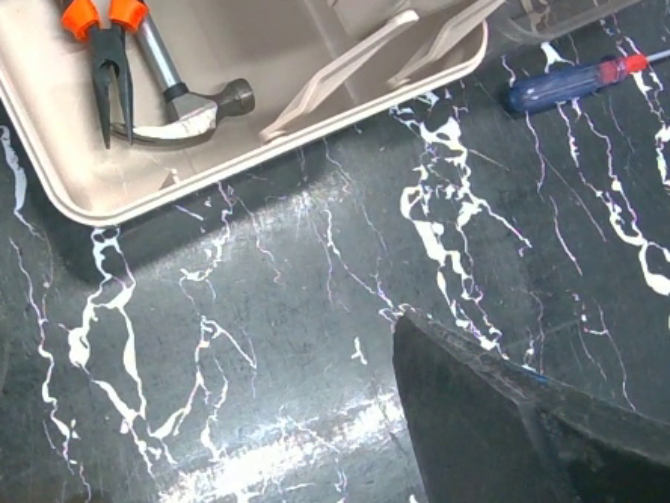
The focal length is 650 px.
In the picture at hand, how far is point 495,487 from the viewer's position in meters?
0.10

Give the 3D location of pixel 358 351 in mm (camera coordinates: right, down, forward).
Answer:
(12, 58, 391)

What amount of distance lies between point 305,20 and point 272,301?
174 mm

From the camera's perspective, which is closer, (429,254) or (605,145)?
(429,254)

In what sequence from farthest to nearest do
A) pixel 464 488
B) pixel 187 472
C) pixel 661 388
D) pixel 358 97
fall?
pixel 661 388 → pixel 187 472 → pixel 358 97 → pixel 464 488

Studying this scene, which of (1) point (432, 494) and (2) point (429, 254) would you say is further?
(2) point (429, 254)

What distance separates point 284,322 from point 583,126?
0.25 meters

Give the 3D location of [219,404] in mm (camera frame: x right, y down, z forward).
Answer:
(-64, 84, 357)

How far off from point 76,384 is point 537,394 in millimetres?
287

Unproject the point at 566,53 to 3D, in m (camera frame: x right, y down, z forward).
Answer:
(0.153, -0.134, 0.475)

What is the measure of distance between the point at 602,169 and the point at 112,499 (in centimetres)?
37.2

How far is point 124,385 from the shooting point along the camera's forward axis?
1.114 ft

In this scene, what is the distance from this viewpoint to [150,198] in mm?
248

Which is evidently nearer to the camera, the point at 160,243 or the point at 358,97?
the point at 358,97

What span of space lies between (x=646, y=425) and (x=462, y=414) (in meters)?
0.03

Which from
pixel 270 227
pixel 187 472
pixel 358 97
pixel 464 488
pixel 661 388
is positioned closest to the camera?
pixel 464 488

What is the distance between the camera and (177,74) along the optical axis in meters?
0.35

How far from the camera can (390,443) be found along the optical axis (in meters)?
0.39

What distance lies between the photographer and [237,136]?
37.9cm

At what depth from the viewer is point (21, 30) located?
340 mm

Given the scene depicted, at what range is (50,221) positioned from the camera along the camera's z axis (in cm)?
33.7

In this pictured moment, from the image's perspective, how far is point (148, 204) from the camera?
9.87 inches

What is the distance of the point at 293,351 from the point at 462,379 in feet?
0.88
